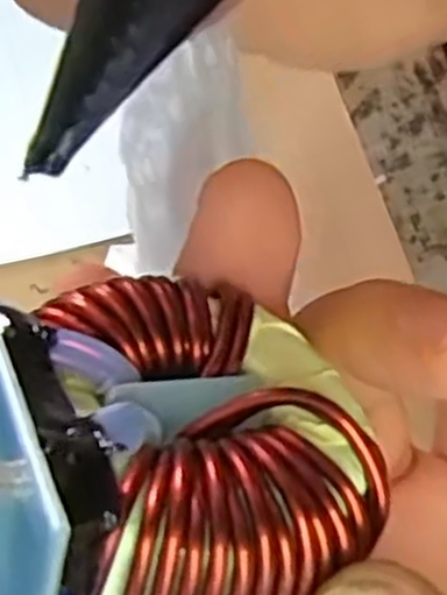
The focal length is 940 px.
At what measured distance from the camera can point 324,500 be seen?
92 millimetres

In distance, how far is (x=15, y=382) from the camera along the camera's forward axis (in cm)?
8.5

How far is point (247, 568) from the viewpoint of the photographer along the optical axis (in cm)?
8.6

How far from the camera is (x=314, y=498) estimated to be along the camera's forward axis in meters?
0.092

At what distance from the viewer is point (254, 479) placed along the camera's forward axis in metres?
0.092

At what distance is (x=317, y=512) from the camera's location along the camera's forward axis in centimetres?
9.1

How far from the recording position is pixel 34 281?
29.7 cm

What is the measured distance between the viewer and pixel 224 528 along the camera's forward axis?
0.088 meters
